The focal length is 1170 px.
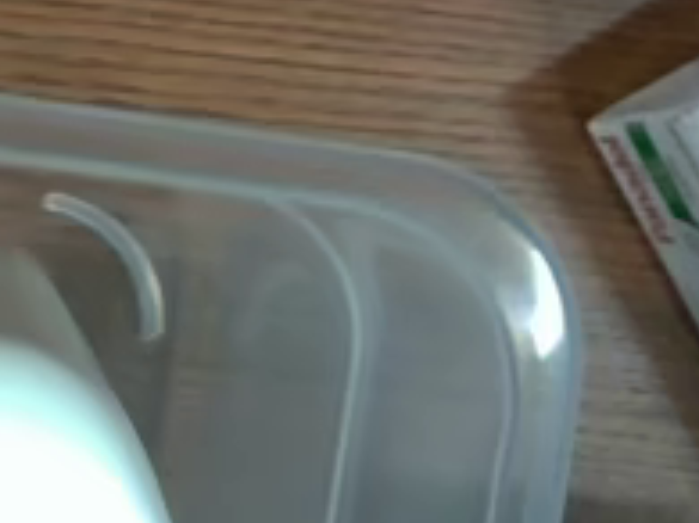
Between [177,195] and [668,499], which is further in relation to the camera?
[668,499]

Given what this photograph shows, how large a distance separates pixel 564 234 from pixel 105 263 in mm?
83

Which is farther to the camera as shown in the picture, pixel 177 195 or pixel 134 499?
pixel 177 195

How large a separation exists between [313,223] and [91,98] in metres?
0.045

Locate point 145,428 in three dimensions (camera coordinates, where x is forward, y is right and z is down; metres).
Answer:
(0.205, -0.036, 0.029)

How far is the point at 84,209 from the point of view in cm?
19.5

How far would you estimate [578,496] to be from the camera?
0.234 meters

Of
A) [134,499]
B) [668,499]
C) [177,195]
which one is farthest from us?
[668,499]

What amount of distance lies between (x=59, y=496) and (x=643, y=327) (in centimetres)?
16.5

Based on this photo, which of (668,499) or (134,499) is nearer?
(134,499)

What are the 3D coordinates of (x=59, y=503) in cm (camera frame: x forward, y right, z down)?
(8.4, -2.1, 1.8)

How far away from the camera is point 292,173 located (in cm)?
20.7

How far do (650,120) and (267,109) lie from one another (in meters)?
0.061

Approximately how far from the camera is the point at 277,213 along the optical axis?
0.679ft

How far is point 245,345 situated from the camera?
0.209 m

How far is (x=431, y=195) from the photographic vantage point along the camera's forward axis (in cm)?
21.5

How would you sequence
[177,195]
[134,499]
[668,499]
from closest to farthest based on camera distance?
[134,499] → [177,195] → [668,499]

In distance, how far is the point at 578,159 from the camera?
8.84 inches

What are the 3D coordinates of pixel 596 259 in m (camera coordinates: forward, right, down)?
(0.229, 0.042, -0.001)

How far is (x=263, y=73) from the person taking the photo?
20.3 centimetres

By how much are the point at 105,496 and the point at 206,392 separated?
0.397ft

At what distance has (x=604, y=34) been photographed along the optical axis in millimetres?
223

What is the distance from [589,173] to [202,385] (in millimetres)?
79
